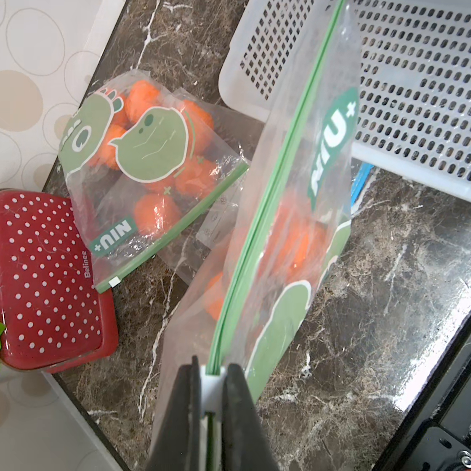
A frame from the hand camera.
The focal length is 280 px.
1. What would you say the width of the orange at pixel column 157, row 214 is? Answer in a sentence.
I'd put it at 5.9 cm.
2. Tell me the distance between the camera and the bag at pixel column 149, row 164. Answer in a sentence.
I'd estimate 39.5 cm.
